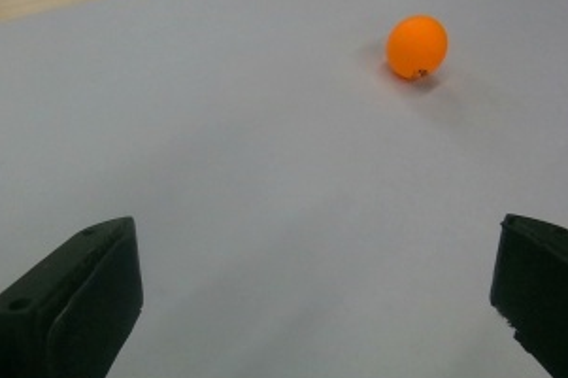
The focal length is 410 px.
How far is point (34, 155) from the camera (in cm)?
21.7
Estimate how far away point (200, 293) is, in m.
0.184
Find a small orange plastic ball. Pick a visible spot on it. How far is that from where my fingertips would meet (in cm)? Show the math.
Where the fingertips would meet: at (310, 237), depth ≈ 11.4 cm
Small orange plastic ball: at (417, 46), depth ≈ 26.4 cm
Ahead = object depth − fingertip depth = 26.4 − 11.4 = 15.0 cm
Right of the fingertips ≈ 8.2 cm
Down from the fingertips ≈ -11.4 cm
Straight-line distance = √(ahead² + right² + down²) = √(15.0² + 8.2² + (-11.4)²) = 20.5 cm
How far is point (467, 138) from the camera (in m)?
0.262
